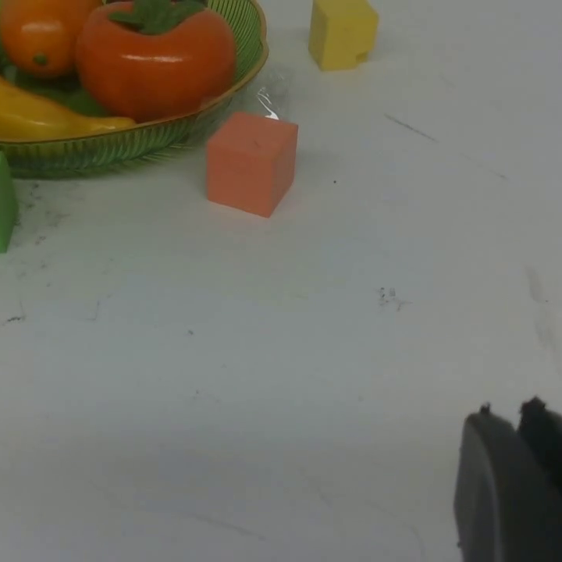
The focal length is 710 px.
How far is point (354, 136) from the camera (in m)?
0.413
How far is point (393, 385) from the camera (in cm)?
27.8
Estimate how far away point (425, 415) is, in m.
0.268
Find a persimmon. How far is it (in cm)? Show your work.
Location: (156, 44)
Edges: (76, 61), (235, 61)
Size in the image = 235 - 76 = 159 px
True size ~ 8.6 cm
Depth = focal length * true size / size in the image = 710 * 8.6 / 159 = 38.4 cm
